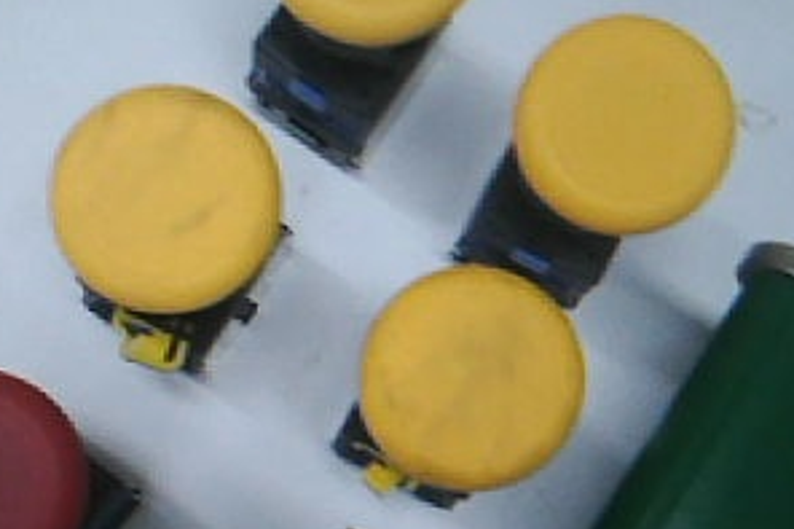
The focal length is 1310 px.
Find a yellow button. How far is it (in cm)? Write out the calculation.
Pixel: (164, 189)
Edges: (52, 200), (280, 200)
Size in pixels = 280 - 52 = 228 px
Real size ≈ 3.7 cm
Distance from the camera = focal length * real size / size in pixels = 1310 * 3.7 / 228 = 21.3 cm
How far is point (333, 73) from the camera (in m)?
0.258
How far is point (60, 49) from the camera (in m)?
0.291
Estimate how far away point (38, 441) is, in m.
0.211
